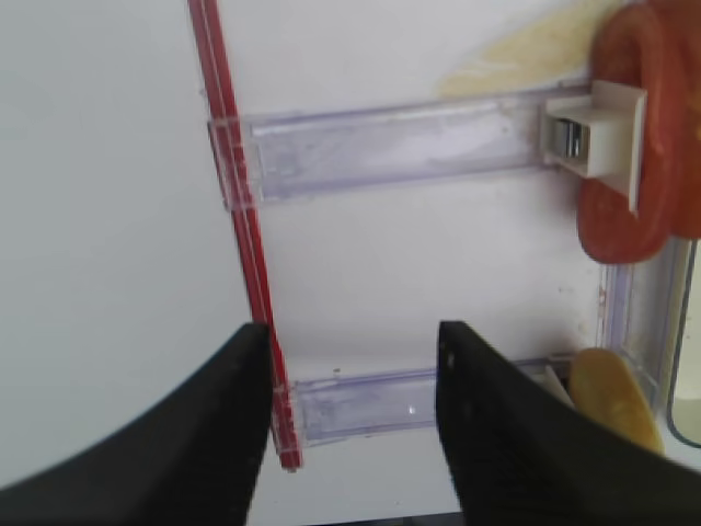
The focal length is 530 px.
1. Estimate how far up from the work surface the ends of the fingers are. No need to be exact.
The drop is 5 inches.
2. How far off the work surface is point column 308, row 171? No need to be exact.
Its height is 0 inches.
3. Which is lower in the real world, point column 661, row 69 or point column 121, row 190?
It's point column 121, row 190.
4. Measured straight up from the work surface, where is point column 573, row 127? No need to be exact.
Its height is 1 inch.
